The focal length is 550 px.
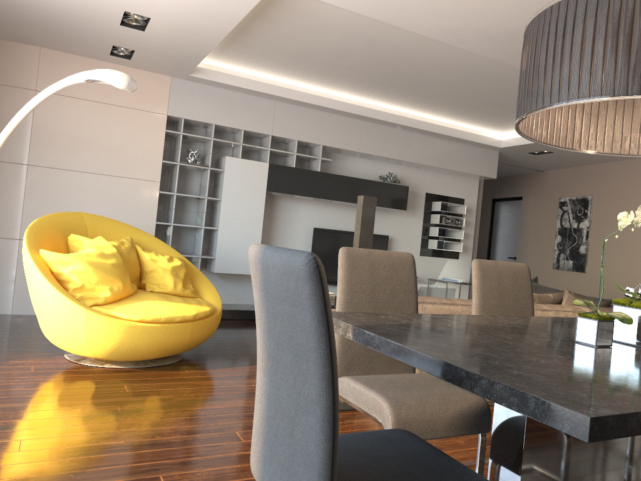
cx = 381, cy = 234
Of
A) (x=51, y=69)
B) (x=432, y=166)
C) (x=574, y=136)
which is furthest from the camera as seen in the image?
(x=432, y=166)

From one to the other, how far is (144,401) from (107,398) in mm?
193

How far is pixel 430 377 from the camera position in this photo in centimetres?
215

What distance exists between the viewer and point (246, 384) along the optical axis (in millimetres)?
3566

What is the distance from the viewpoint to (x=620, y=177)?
7.83 m

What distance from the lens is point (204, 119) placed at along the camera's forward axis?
5895 millimetres

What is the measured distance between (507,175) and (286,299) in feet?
32.0

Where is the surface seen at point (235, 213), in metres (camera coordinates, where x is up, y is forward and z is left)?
(0.24, 6.10, 1.62)

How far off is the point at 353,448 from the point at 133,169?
197 inches

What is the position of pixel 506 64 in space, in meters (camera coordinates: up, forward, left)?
(1.52, 4.91, -1.12)

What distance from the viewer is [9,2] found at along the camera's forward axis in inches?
161

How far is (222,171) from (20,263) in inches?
82.3

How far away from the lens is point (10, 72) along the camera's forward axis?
16.5 feet

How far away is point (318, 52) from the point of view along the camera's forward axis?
5.07 m

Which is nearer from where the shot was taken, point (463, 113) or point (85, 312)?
point (85, 312)

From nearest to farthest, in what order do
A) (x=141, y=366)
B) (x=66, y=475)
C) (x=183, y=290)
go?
(x=66, y=475)
(x=141, y=366)
(x=183, y=290)

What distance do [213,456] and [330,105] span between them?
471 centimetres

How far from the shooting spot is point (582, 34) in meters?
1.45

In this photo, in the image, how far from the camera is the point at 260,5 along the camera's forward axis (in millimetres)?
4161

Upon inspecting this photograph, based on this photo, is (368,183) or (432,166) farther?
(432,166)

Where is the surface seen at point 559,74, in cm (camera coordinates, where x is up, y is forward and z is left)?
(44, 150, -49)

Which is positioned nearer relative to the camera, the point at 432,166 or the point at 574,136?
the point at 574,136

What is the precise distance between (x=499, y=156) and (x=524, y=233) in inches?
76.8
